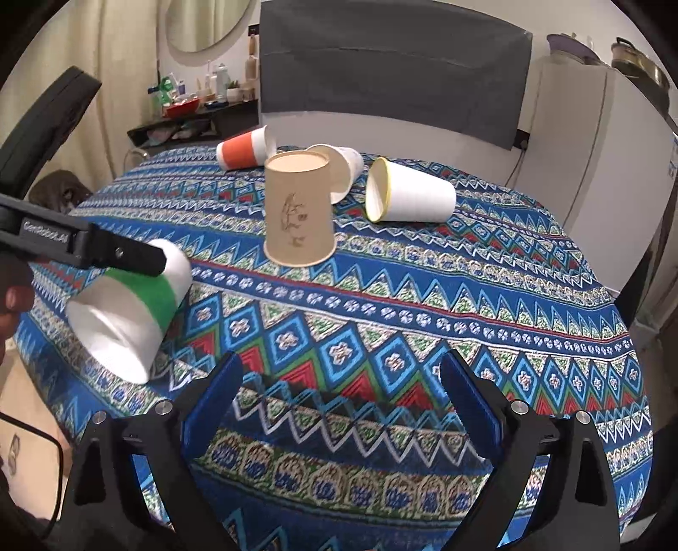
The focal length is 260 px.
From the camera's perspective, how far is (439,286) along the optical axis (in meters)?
0.222

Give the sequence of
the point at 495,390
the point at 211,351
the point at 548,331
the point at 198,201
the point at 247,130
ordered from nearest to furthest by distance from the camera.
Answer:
the point at 495,390, the point at 211,351, the point at 548,331, the point at 198,201, the point at 247,130

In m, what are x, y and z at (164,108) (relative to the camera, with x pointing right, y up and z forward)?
(-0.897, 0.896, 0.898)

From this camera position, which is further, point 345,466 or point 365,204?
point 365,204

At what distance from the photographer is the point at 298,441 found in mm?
124

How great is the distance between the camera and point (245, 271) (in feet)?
0.727

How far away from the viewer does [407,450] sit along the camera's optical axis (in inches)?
4.85

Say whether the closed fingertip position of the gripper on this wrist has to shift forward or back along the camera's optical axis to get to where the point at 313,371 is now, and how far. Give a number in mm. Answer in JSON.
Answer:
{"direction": "forward", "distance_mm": 30}

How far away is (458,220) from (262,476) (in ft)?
1.121

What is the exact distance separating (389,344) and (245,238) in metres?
0.179

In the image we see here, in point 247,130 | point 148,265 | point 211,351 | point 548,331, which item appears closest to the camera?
point 148,265

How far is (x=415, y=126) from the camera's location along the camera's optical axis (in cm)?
92.6

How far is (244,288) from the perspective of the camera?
20.6 centimetres

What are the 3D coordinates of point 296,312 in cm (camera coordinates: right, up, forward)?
(-3.1, -2.3, 19.3)

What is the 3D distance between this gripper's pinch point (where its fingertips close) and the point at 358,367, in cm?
4.1

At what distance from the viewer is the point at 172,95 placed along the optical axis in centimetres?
92.0

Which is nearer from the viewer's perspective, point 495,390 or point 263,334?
point 495,390

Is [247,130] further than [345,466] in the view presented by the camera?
Yes

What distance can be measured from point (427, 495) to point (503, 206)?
428 mm

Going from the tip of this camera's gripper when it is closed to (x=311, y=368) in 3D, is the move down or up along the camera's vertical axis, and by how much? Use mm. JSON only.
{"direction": "down", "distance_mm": 19}

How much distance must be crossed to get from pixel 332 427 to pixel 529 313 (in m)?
0.208

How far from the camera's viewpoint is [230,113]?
0.862m

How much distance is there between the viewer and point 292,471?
10.7 centimetres

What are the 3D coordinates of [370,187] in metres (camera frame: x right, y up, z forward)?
(0.041, 0.116, 0.306)

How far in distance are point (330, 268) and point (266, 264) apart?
5.8cm

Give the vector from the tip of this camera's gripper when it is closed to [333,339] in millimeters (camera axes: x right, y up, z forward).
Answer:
(-4, -3, 49)

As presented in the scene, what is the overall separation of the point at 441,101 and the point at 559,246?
855 mm
